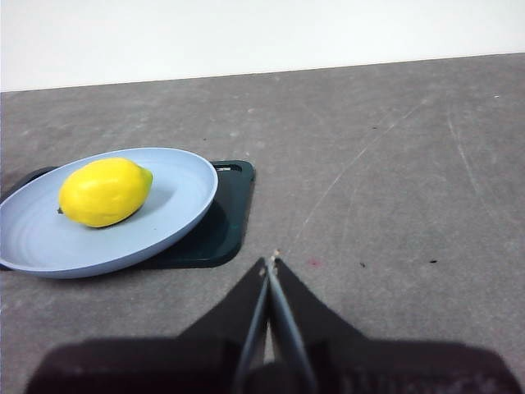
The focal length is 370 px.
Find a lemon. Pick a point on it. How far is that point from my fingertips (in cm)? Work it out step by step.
Where the fingertips would meet: at (271, 284), depth ≈ 12.3 cm
Lemon: at (104, 191), depth ≈ 31.1 cm
Forward = object depth − fingertip depth = 31.1 − 12.3 = 18.8 cm
Right of the fingertips ≈ -13.9 cm
Down from the fingertips ≈ -3.3 cm
Distance = √(forward² + right² + down²) = √(18.8² + (-13.9)² + (-3.3)²) = 23.6 cm
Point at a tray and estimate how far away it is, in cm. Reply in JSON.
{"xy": [217, 226], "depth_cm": 33.3}
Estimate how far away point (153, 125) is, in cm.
55.6
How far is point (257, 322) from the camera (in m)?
0.10
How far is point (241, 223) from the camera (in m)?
0.33
